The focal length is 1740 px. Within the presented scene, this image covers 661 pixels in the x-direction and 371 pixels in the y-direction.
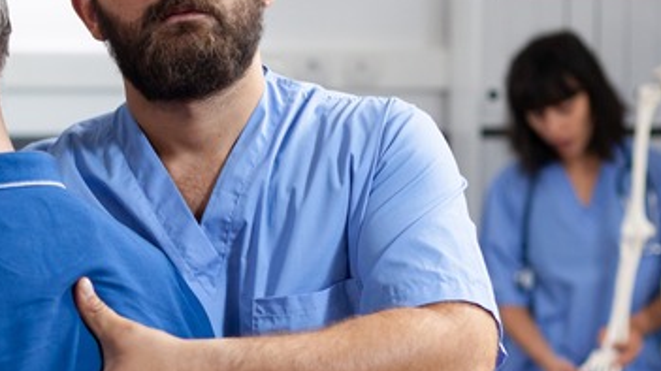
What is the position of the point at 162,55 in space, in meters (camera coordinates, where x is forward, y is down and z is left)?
(1.48, -0.11, 0.14)

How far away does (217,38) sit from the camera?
1484 millimetres

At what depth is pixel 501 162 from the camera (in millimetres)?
4545

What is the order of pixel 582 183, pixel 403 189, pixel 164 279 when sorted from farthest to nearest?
pixel 582 183 → pixel 403 189 → pixel 164 279

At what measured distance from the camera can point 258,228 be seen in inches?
61.4

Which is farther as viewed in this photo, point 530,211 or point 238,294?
point 530,211

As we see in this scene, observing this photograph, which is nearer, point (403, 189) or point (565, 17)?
point (403, 189)

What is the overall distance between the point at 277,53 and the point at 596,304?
1109mm

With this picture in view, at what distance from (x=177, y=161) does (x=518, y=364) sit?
8.56 ft

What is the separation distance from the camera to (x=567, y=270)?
4.07m

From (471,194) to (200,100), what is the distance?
311 centimetres

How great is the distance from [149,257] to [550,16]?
11.0ft

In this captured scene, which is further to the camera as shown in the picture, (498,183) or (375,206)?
(498,183)

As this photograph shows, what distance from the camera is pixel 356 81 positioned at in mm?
4618

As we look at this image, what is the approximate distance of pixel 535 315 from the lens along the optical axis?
4.12 meters

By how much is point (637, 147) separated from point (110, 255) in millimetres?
2673

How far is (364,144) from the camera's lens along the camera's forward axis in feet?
5.18

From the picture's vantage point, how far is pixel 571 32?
165 inches

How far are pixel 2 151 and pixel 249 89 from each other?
15.4 inches

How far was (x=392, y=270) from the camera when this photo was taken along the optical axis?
1.45 m

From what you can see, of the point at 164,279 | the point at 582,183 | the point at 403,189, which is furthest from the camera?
the point at 582,183

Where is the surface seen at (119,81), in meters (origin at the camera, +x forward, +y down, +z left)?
(4.47, -0.27, 0.54)

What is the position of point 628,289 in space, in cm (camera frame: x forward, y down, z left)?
(375, 22, -63)
